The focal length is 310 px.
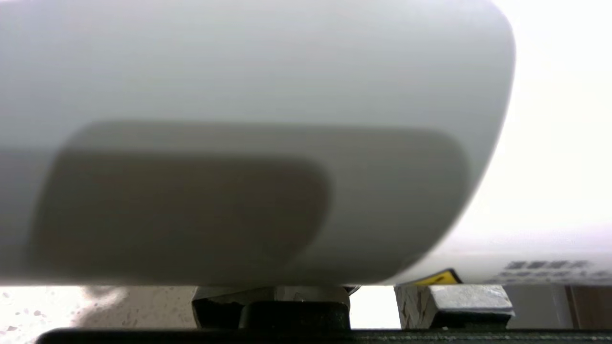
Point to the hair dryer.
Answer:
[267,119]

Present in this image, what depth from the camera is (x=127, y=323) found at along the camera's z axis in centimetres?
22.0

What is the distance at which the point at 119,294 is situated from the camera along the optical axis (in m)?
0.22

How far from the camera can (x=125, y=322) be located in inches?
8.67
